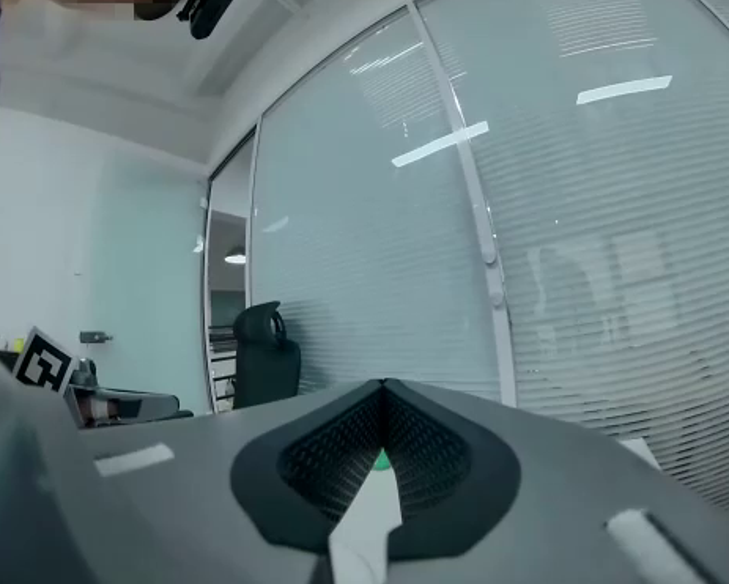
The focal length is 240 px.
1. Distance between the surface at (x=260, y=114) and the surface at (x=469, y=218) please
151.9 centimetres
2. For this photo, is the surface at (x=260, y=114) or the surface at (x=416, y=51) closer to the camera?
The surface at (x=416, y=51)
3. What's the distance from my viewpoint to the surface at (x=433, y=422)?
7.6 centimetres
